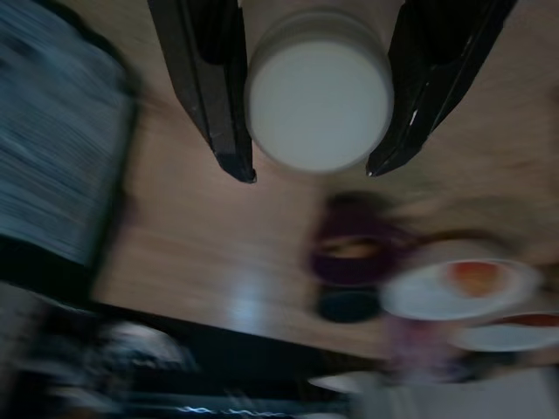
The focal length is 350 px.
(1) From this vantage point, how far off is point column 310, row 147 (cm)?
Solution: 8.2 cm
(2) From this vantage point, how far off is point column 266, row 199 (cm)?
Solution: 36.7 cm
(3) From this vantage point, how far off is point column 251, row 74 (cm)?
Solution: 7.3 cm
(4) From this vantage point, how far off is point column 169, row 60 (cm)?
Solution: 6.6 cm
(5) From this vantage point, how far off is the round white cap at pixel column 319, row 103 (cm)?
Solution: 7.4 cm
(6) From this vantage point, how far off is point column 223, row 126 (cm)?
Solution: 7.7 cm
